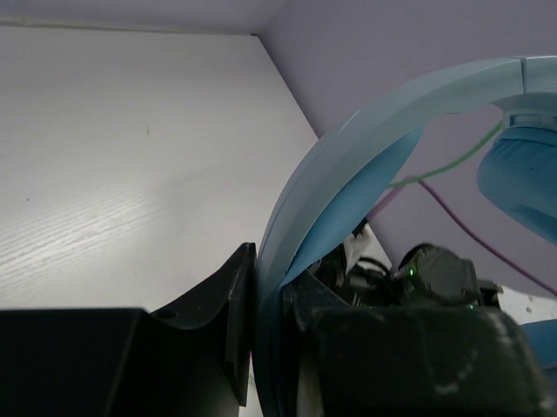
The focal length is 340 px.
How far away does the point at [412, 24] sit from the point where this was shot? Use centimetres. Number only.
69.7
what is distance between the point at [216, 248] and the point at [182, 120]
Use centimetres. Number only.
24.0
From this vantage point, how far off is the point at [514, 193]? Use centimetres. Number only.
12.9
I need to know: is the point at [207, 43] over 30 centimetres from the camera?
yes
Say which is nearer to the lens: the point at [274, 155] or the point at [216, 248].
point at [216, 248]
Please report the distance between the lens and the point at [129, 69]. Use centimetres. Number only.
56.6
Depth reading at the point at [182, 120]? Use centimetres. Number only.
60.3
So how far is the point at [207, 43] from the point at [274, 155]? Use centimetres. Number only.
28.1
